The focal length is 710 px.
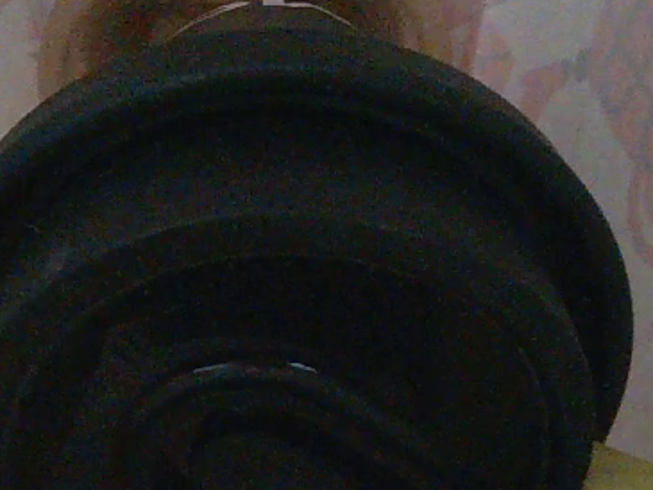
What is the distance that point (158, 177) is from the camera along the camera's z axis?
0.220ft

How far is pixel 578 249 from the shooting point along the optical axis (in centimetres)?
8.2

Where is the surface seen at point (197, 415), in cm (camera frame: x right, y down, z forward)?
(-1.3, 1.7, 7.1)

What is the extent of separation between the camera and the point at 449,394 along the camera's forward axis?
73 millimetres

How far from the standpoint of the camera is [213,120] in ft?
0.234

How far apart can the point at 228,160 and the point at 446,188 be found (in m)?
0.022

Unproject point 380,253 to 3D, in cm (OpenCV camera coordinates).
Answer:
(0.5, 0.1, 6.4)

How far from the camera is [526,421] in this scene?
75 mm

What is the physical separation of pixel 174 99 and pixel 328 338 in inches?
1.11

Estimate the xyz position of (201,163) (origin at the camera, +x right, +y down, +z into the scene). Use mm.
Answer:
(-12, -8, 67)

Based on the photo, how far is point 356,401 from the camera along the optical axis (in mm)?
71

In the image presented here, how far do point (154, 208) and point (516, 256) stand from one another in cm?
3.5

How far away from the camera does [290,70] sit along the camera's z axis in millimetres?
68

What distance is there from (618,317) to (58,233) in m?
0.064

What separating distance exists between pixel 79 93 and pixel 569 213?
0.178 ft

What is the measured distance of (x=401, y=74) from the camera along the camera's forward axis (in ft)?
0.231

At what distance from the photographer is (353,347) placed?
2.76 inches

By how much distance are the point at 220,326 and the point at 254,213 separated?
0.013m
